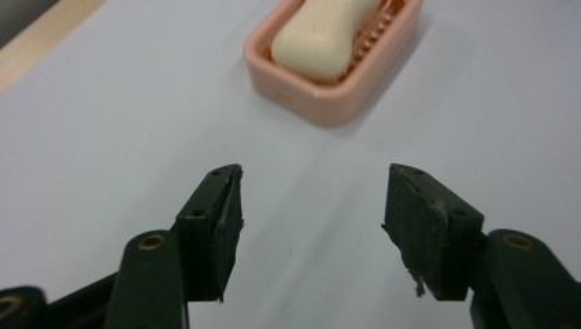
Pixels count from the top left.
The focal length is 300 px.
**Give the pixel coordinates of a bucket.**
The camera can't see the bucket from here.

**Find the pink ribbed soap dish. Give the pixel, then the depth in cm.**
(329,106), 19.1 centimeters

